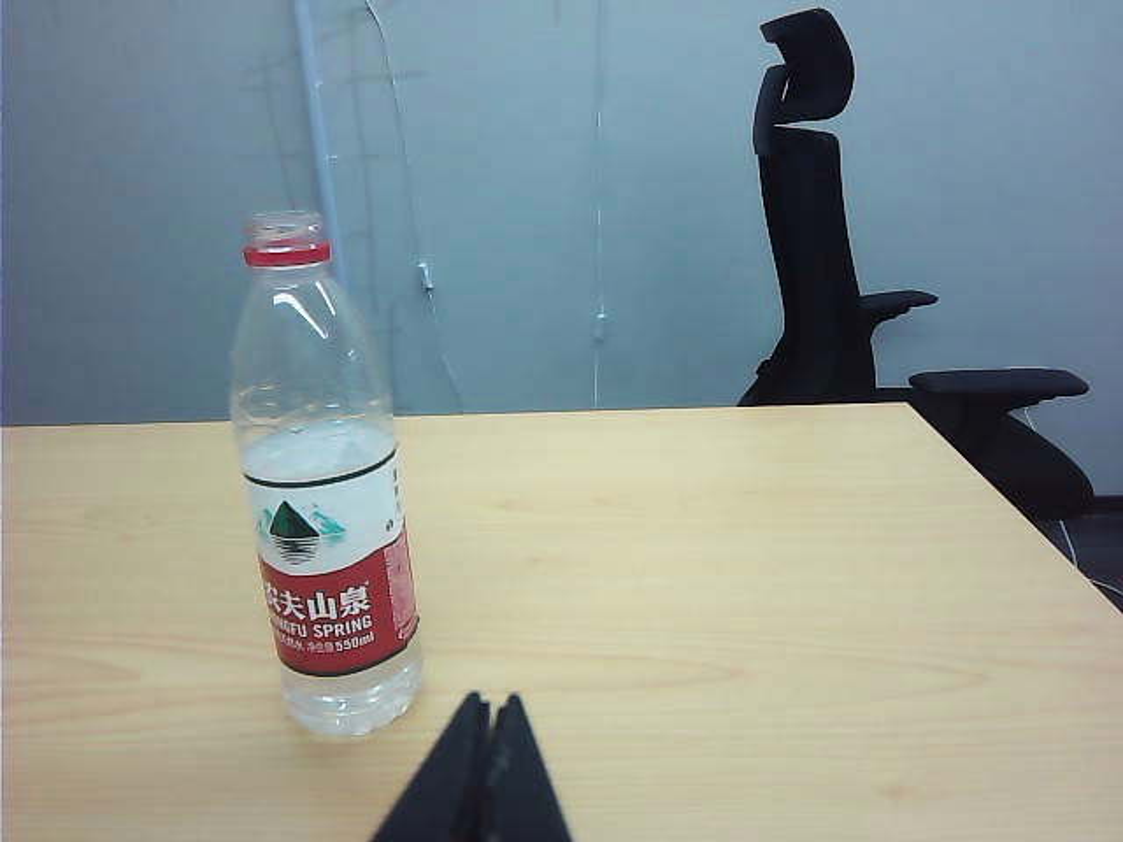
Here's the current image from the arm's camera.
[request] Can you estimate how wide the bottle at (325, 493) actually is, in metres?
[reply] Probably around 0.060 m.
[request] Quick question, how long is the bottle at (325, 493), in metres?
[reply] 0.224 m.
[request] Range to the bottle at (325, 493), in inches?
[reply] 12.2 in or so.
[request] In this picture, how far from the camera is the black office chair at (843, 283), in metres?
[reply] I'd estimate 1.205 m.
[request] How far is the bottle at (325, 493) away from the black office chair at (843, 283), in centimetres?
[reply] I'd say 105.4 cm.
